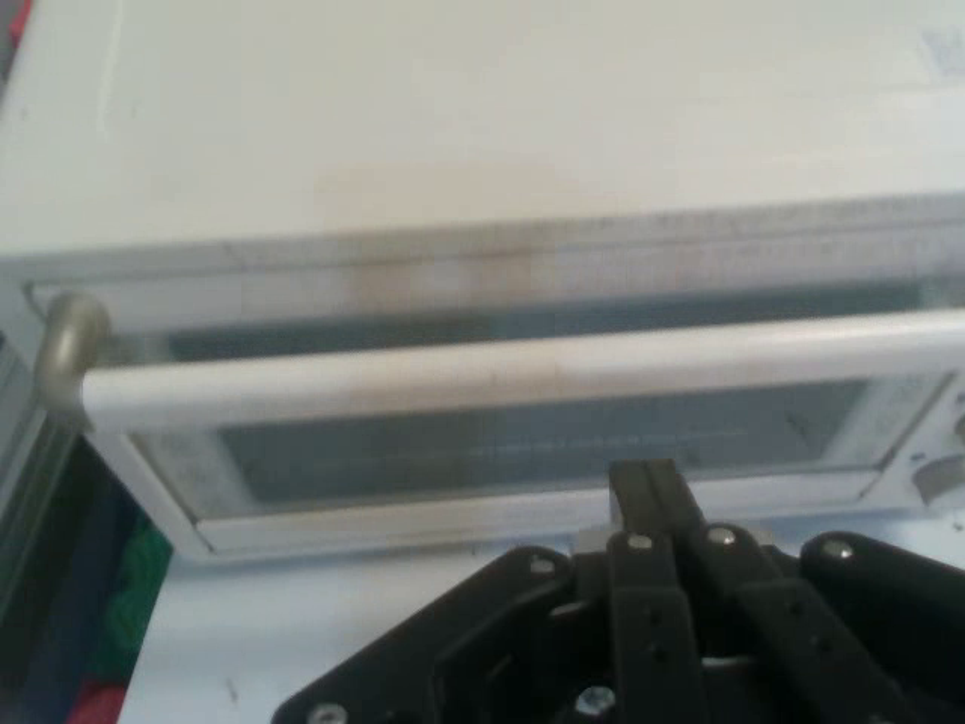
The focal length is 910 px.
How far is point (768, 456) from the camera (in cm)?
51.1
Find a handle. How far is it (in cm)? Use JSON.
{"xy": [876, 346], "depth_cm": 32.1}
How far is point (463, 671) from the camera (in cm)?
11.4
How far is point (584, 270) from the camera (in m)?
0.35
